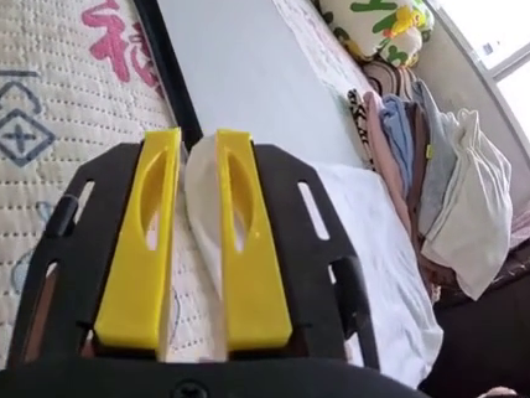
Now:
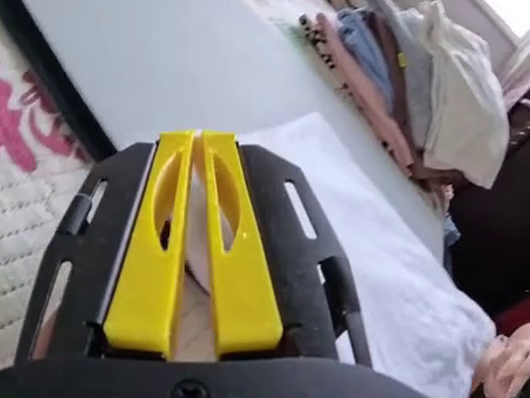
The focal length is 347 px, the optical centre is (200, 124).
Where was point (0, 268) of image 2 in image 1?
[83, 125]
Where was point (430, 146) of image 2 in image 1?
[431, 237]
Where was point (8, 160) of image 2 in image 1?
[110, 67]
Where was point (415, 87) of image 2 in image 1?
[433, 180]
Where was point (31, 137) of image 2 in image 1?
[130, 62]
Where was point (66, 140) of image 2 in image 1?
[152, 77]
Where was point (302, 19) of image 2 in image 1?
[351, 92]
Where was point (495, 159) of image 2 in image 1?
[489, 269]
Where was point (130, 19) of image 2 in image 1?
[218, 26]
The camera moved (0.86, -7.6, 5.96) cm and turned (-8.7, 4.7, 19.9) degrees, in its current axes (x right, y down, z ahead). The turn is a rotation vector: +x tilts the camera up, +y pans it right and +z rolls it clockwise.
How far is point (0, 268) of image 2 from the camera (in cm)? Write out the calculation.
Match in image 1: (83, 125)
Lens distortion: too large to triangulate
Estimated depth ≈ 15.2 cm
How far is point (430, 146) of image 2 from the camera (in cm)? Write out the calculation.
Match in image 1: (431, 237)
Lens distortion: too large to triangulate
Estimated depth ≈ 60.2 cm
